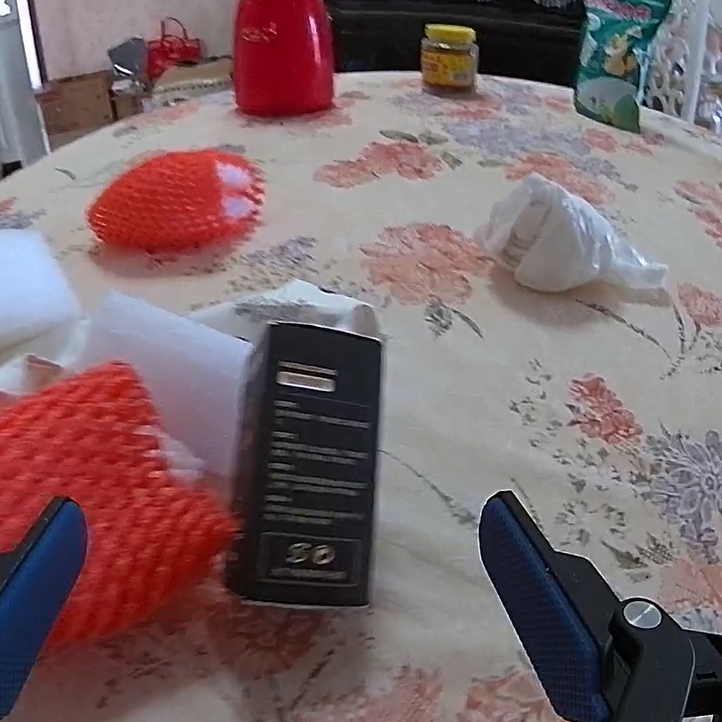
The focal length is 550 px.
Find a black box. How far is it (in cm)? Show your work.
Location: (307, 467)
Edges: (296, 606), (316, 326)
Apparent size = sqrt((316 - 296)**2 + (606 - 326)**2) = 281 px
Real size ~ 8.5 cm
Depth = focal length * real size / apparent size = 550 * 8.5 / 281 = 16.6 cm
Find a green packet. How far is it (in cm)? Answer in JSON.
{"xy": [628, 10], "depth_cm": 55.3}
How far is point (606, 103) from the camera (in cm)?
63.9
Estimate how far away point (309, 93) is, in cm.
64.8
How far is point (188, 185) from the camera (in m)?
0.347
